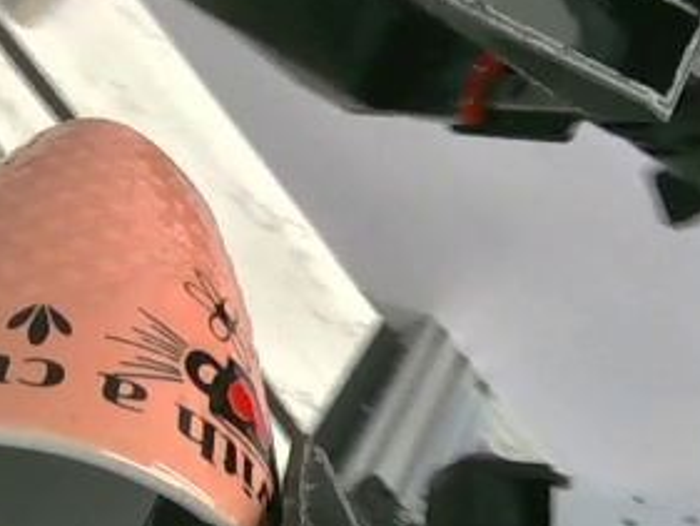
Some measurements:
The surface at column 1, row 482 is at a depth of 150mm.
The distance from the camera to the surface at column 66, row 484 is 152mm.
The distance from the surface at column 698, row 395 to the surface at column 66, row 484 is 716mm.
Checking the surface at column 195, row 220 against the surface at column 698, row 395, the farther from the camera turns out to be the surface at column 698, row 395.
